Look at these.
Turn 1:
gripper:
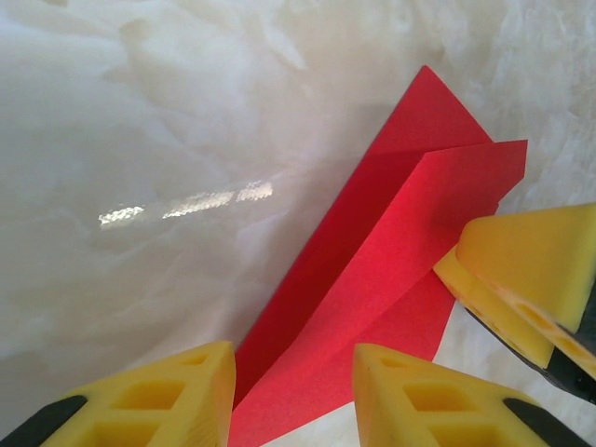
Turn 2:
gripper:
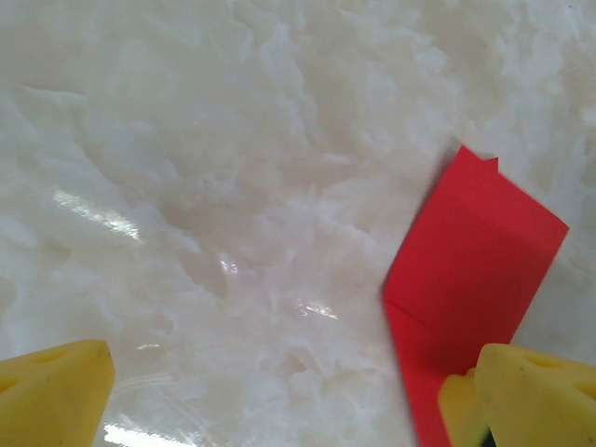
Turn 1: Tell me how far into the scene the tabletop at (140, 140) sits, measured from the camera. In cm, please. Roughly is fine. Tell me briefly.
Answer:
The scene depth at the tabletop at (140, 140) is 10 cm.
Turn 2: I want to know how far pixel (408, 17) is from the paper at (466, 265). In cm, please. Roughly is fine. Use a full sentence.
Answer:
The real-world distance between pixel (408, 17) and the paper at (466, 265) is approximately 15 cm.
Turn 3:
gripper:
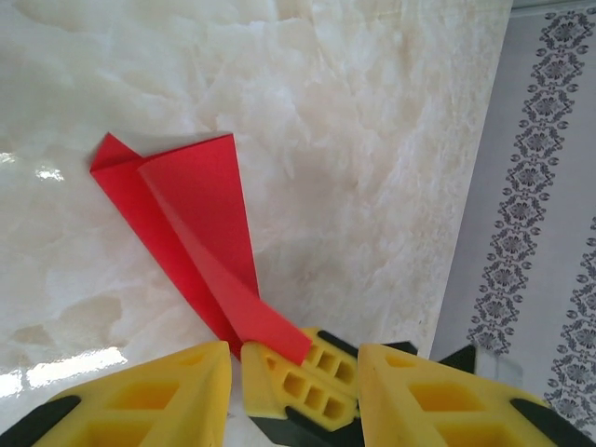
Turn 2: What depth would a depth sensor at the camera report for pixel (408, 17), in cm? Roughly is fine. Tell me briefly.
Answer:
Pixel (408, 17) sits 21 cm from the camera.
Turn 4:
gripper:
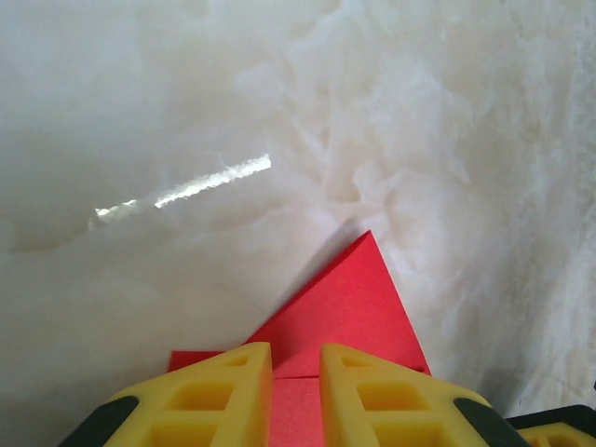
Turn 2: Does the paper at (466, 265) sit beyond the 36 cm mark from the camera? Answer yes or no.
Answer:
no
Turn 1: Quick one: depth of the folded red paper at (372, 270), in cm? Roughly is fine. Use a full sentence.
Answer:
From the lens, the folded red paper at (372, 270) is about 11 cm away.
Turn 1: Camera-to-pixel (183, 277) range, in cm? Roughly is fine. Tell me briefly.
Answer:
Pixel (183, 277) is at a depth of 11 cm.
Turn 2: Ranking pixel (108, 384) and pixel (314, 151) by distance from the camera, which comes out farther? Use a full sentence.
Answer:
Measured from the camera, the farther of pixel (108, 384) and pixel (314, 151) is pixel (314, 151).
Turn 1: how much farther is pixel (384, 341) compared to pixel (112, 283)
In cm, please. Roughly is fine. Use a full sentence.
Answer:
Subtracting the depth of pixel (112, 283) from that of pixel (384, 341) gives 5 cm.
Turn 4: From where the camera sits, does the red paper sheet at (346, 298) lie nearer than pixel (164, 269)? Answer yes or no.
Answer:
no
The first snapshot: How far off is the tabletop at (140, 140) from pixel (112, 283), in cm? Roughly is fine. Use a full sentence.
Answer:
Taking depth into account, pixel (112, 283) and the tabletop at (140, 140) are 4 cm apart.
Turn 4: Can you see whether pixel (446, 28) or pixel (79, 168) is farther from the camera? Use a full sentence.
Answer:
Comparing pixel (446, 28) with pixel (79, 168), the object at greater depth is pixel (446, 28).
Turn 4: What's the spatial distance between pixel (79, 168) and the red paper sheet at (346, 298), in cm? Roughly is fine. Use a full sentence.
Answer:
The Euclidean distance from pixel (79, 168) to the red paper sheet at (346, 298) measures 8 cm.
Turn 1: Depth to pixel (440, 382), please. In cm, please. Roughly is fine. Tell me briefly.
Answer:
The z-distance from the camera to pixel (440, 382) is 7 cm.
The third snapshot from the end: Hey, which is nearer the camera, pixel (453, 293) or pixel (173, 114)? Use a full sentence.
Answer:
Checking pixel (453, 293) against pixel (173, 114), the one with less depth is pixel (173, 114).
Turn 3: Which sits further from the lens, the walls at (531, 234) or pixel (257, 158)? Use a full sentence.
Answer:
From the camera's viewpoint, the farther of pixel (257, 158) and the walls at (531, 234) is the walls at (531, 234).
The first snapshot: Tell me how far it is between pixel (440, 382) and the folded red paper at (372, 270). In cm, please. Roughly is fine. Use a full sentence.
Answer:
A straight line from pixel (440, 382) to the folded red paper at (372, 270) would be 5 cm long.
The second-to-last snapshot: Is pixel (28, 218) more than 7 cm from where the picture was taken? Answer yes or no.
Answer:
yes
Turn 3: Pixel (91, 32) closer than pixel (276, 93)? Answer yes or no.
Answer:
yes
